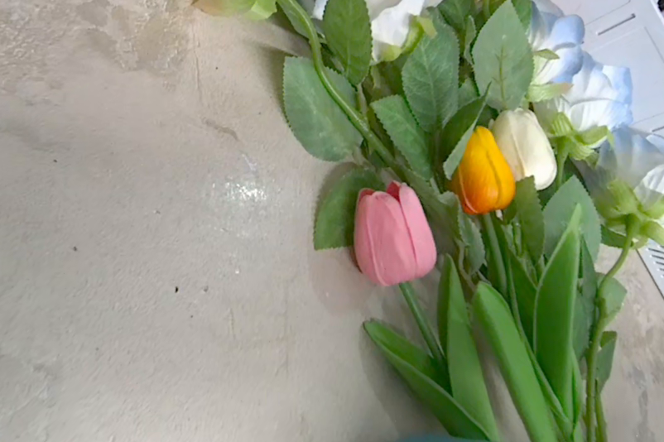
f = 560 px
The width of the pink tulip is 4 centimetres.
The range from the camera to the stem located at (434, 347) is 26 centimetres.
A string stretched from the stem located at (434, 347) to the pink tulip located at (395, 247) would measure 5 centimetres.
